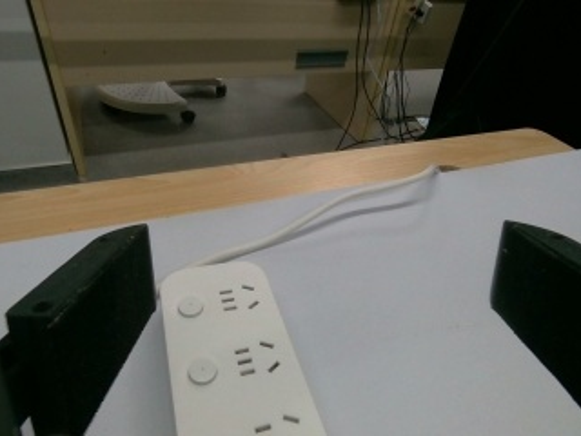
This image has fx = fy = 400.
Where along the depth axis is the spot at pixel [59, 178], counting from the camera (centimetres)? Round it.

131

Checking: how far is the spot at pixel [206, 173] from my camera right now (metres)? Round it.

0.43

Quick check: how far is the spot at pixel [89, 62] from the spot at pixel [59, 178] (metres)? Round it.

0.40

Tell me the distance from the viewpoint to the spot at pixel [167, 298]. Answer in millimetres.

235

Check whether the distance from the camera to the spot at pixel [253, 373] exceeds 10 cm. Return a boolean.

True

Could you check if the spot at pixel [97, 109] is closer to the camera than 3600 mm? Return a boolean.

True

